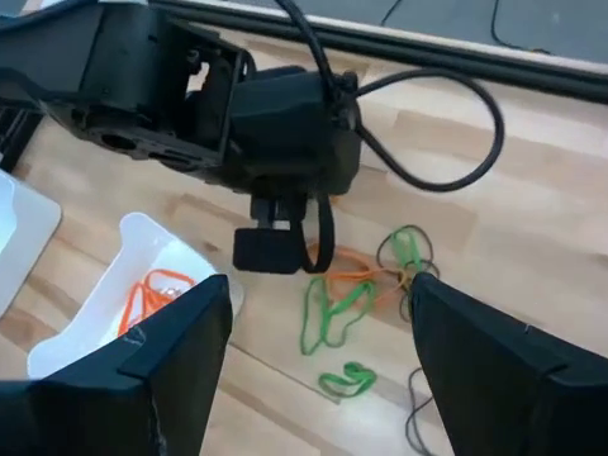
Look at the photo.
> Camera distance of the spot at (544, 205)?
389 millimeters
> what depth is the spot at (461, 24) at
1401 millimeters
> Give me the range from the camera to the spot at (326, 157).
246 millimeters
> which one is more distant the spot at (441, 31) or the spot at (259, 138)
the spot at (441, 31)
> If I'm looking through this camera, how far away is the spot at (223, 190)?
486 millimeters
> what's the real distance the spot at (441, 31) to the spot at (223, 190)
1253 millimeters
> How far is the spot at (259, 138) to the spot at (326, 157)?
41 millimeters
> I want to know how far the spot at (50, 238) is from the camera.
536 millimeters
